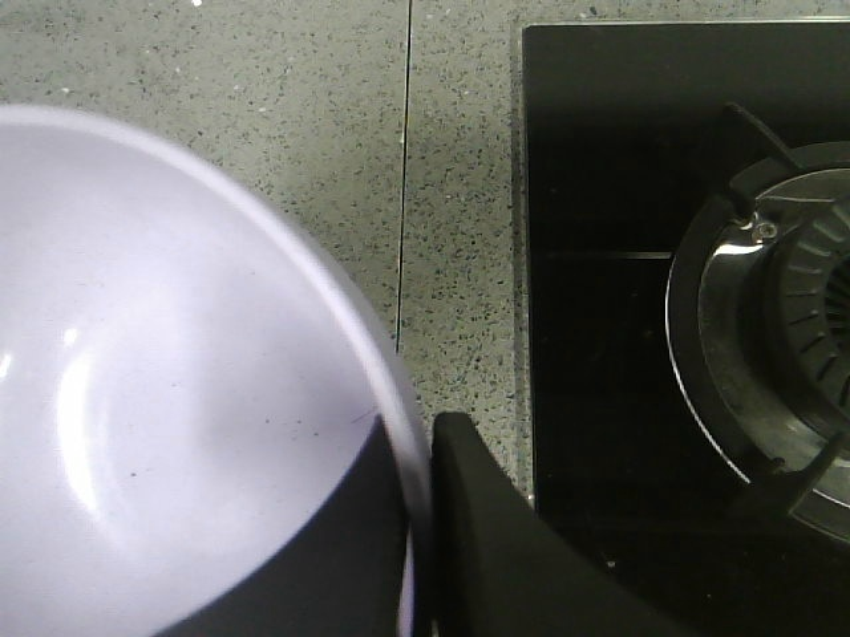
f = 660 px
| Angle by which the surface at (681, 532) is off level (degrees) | 3 |
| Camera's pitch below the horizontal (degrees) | 70 |
